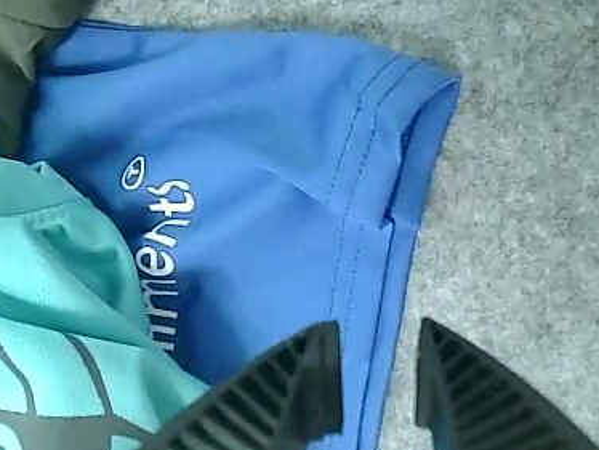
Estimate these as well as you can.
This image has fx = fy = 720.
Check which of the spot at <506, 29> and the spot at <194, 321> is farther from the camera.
The spot at <194, 321> is further.

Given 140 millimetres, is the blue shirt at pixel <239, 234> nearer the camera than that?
no

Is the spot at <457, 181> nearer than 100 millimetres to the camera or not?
no

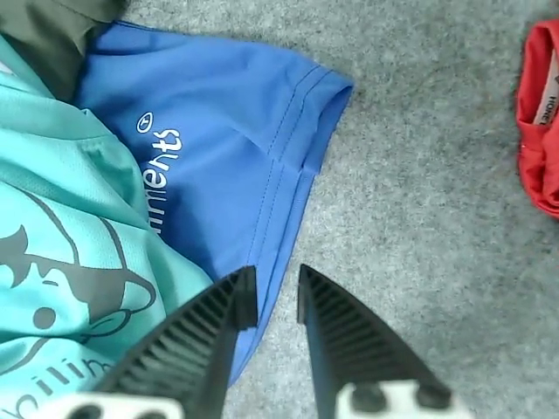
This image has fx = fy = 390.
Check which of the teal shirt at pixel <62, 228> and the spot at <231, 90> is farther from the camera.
The spot at <231, 90> is further.

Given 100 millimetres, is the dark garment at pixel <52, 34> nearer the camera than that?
no

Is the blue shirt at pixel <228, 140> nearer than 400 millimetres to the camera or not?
yes

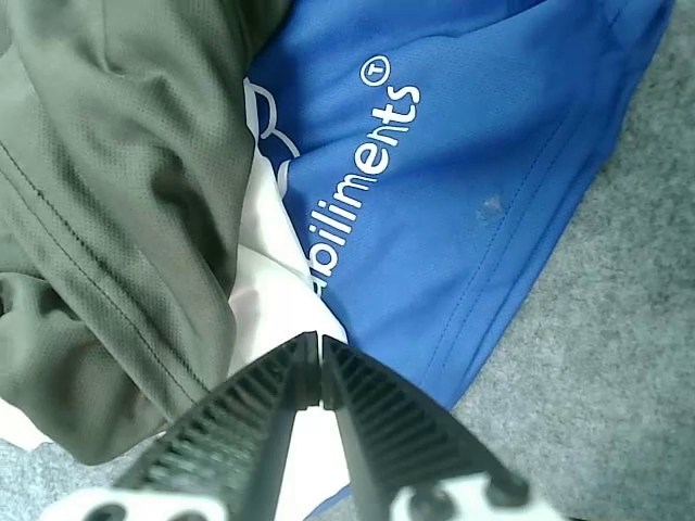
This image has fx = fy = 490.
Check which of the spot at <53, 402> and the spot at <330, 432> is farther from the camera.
The spot at <330, 432> is further.

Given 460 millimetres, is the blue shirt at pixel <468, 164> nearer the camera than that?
yes

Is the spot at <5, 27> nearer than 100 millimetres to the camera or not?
no

